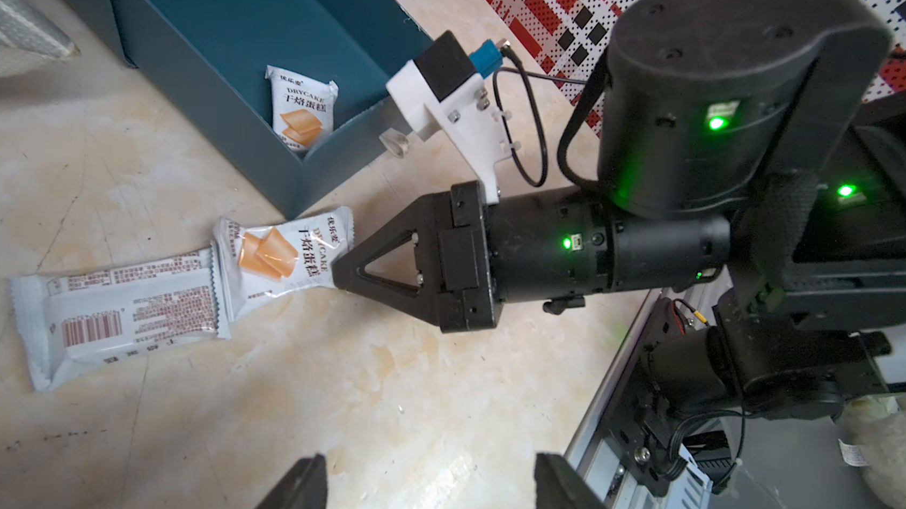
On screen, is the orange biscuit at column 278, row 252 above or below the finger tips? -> Above.
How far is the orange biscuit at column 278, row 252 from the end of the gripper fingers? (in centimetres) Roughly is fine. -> 17 cm.
